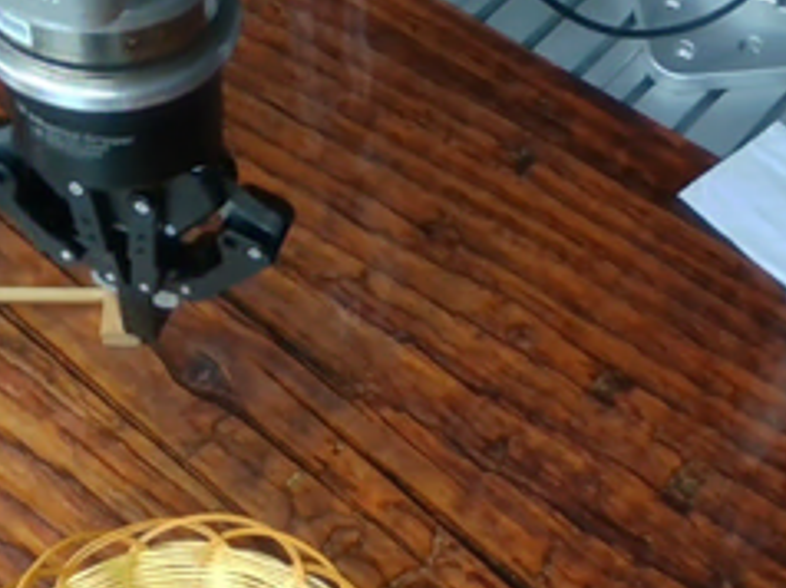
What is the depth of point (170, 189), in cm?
56.0
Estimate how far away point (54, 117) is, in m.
0.505
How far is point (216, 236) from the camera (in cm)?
60.6
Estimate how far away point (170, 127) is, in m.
0.514
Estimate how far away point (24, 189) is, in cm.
59.0
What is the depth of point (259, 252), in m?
0.573
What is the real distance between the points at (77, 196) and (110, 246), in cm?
3.1
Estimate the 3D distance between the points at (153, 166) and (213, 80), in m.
0.036
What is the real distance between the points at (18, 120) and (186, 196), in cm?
6.5
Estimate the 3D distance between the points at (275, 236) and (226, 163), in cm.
3.2
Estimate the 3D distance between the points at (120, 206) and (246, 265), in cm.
5.2
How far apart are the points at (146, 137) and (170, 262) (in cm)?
10.5
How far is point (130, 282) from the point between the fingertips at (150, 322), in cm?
3.6
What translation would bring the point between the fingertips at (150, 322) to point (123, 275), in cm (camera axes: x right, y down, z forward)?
-0.1, -1.6, -4.5
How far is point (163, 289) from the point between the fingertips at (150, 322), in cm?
4.8
